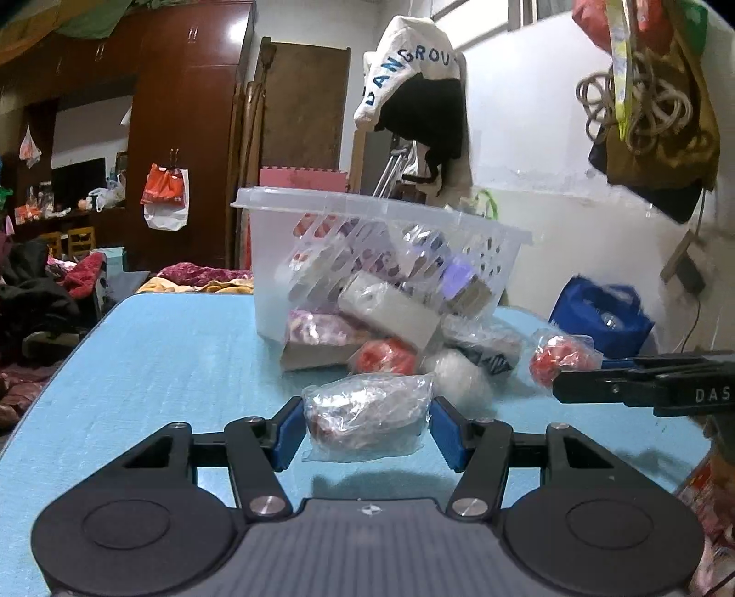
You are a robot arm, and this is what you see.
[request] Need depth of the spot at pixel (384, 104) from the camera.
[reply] About 42.9 inches.
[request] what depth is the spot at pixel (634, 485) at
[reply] About 2.0 inches.
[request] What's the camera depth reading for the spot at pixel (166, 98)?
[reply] About 64.3 inches.
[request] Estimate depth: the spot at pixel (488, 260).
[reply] About 11.8 inches.
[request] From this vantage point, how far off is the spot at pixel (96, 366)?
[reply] About 7.9 inches.
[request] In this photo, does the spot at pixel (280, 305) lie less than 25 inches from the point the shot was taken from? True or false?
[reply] True.
